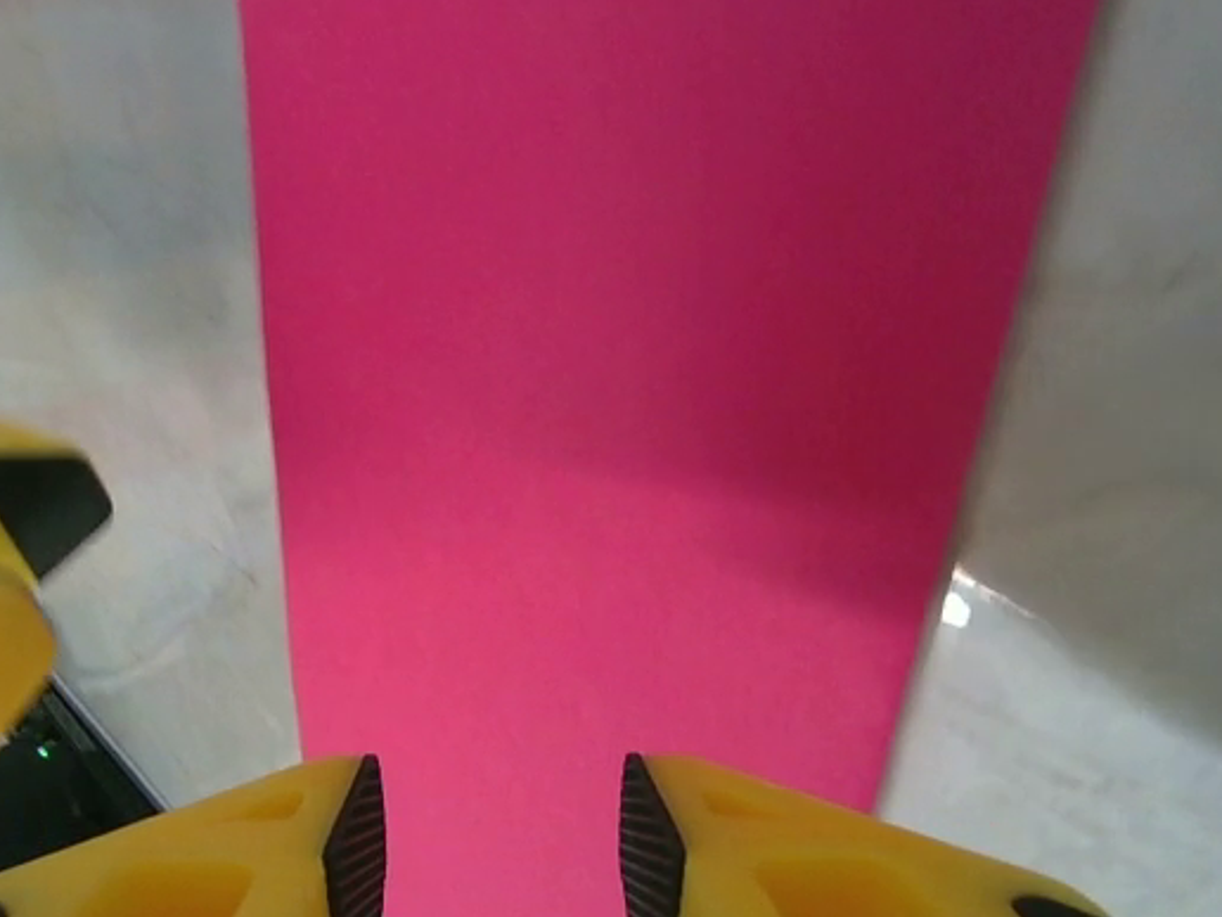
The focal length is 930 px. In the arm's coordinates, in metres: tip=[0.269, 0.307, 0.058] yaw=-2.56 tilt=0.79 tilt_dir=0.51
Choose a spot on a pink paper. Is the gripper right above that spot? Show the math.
Pink paper: at (652, 176)
Going straight down, the gripper lands at: (754, 611)
Gap right in the picture: about -0.019 m
Gap up in the picture: about 0.055 m
Picture right, in the arm's axes = (cos(yaw), sin(yaw)) = (cos(-2.56), sin(-2.56)) = (-0.836, -0.549)
Picture up, in the arm's axes = (-sin(yaw), cos(yaw)) = (0.549, -0.836)
Move = gap right * picture right + gap up * picture up = -0.019 * (-0.836, -0.549) + 0.055 * (0.549, -0.836) = (0.046, -0.036) m
New position = tip + move = (0.269, 0.307) + (0.046, -0.036) = (0.315, 0.271) m
Length of the move = sqrt(0.046^2 + (-0.036)^2) = 0.058 m
Lined up (within 0.02 m)? 0.058 >= 0.02, so no
